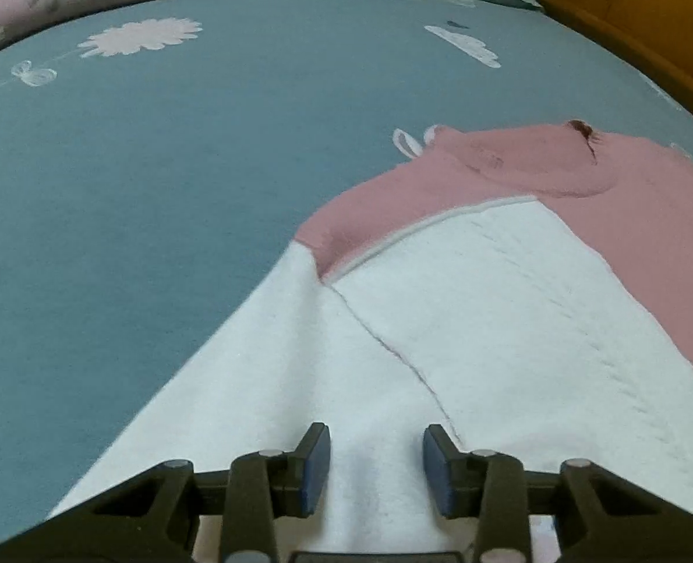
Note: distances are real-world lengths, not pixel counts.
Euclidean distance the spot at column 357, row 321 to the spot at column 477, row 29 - 59.3 cm
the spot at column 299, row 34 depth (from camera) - 43.0 cm
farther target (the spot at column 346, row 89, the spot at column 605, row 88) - the spot at column 605, row 88
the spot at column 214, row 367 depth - 16.8 cm
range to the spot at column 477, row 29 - 56.9 cm
